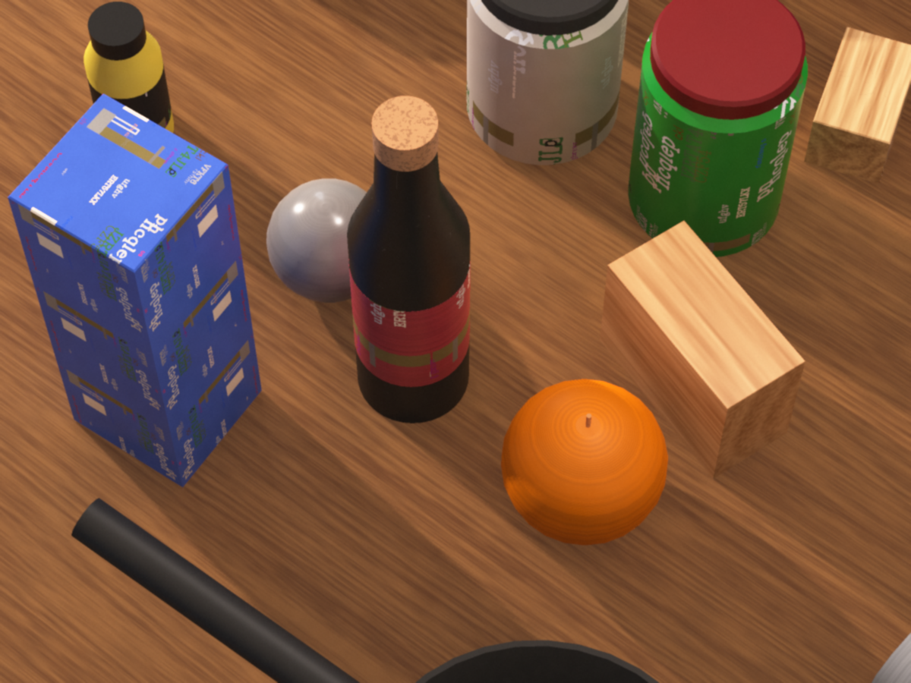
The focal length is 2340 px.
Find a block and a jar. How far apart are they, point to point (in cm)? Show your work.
Block: at (699, 348), depth ≈ 117.4 cm
Jar: at (717, 120), depth ≈ 118.2 cm
Offset across the image ≈ 11.6 cm
Depth offset = 118.2 - 117.4 = 0.8 cm
Straight-line distance = √(offset across the image² + depth offset²) = √(11.6² + 0.8²) = 11.6 cm
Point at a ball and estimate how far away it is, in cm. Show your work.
Location: (314, 239)
Edge pixels: (304, 296), (321, 179)
Span in the image = √((321 - 304)² + (296 - 179)²) = 118 px
Real span ≈ 6.3 cm
Depth = focal length × real span / span in the image = 2340 × 6.3 / 118 = 124.9 cm
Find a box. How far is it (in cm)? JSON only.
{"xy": [141, 286], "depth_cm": 105.1}
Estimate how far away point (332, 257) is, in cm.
122.7
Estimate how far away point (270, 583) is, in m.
1.19
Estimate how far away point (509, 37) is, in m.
1.23
